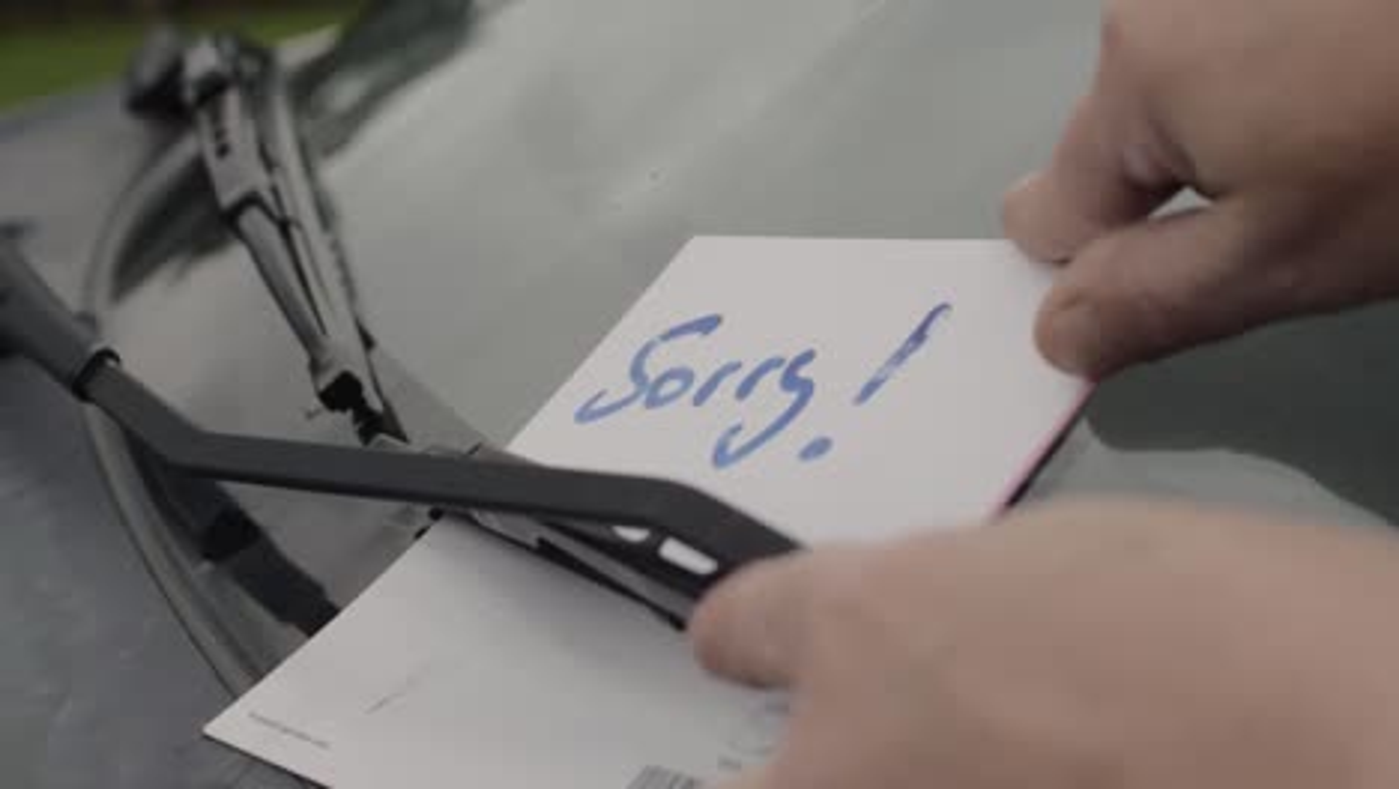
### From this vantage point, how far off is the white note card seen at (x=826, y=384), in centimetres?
Approx. 71.8 cm

